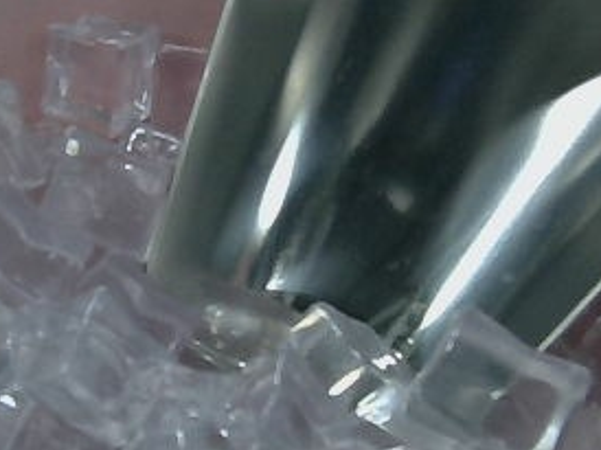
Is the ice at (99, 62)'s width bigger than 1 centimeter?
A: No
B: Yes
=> B
